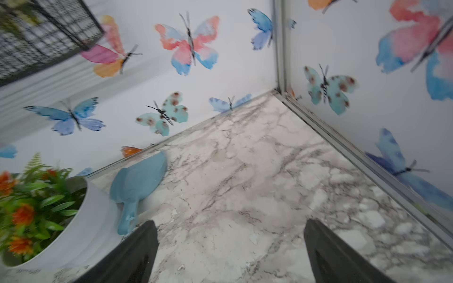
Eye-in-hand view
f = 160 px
Q1. How far does the hand need to go straight ahead to be even with the blue scoop seen at (x=137, y=181) (cm)?
A1. The approach depth from the fingertips to the blue scoop seen at (x=137, y=181) is about 25.3 cm.

Q2. The blue scoop seen at (x=137, y=181) sideways from the fingers: how far (cm)?
A2. Seen from the wrist camera, the blue scoop seen at (x=137, y=181) is offset from the fingertips by 23.3 cm to the left.

